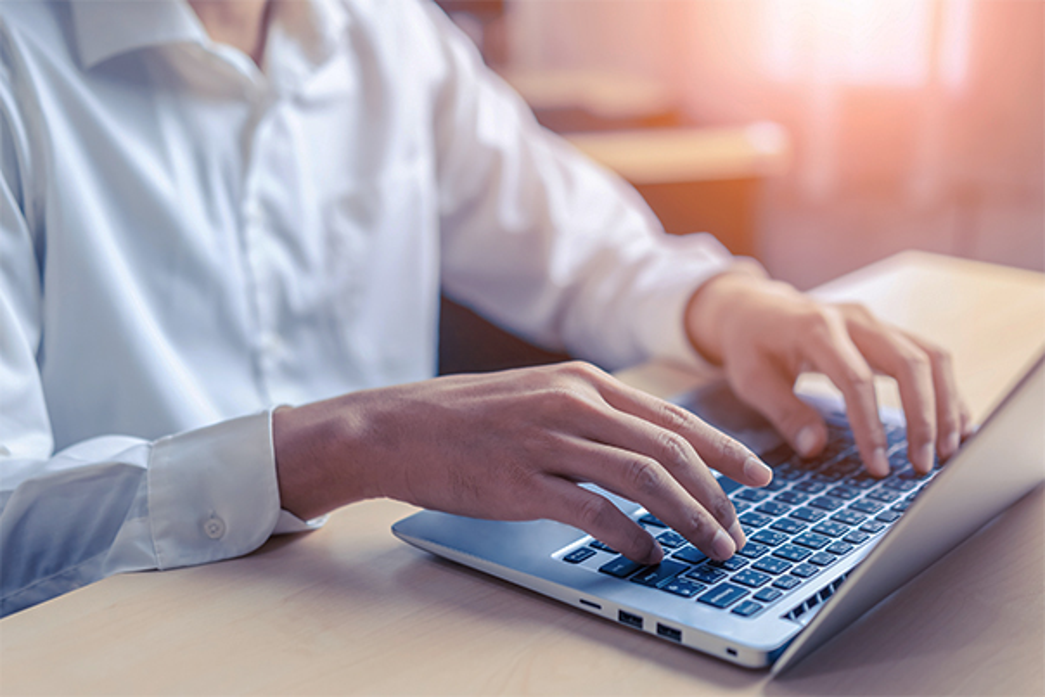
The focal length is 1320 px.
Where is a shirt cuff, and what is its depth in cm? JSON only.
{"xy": [213, 492], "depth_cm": 56.3}
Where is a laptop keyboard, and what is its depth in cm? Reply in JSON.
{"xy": [777, 530], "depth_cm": 54.1}
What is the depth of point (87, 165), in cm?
71.3
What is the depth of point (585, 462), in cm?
53.2
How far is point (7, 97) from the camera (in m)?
0.674
